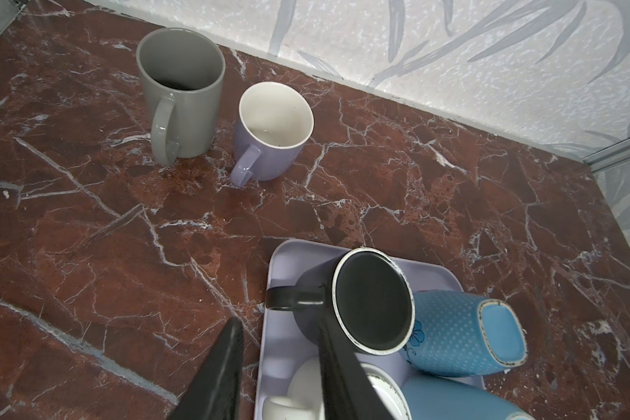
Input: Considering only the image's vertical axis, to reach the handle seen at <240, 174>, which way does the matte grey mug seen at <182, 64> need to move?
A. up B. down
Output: B.
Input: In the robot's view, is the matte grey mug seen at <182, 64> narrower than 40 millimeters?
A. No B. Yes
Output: A.
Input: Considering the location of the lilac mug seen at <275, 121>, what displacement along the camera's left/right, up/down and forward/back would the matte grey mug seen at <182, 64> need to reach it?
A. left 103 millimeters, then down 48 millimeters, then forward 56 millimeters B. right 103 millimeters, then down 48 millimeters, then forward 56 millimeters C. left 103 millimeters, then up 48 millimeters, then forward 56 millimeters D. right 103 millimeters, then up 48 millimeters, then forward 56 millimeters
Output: B.
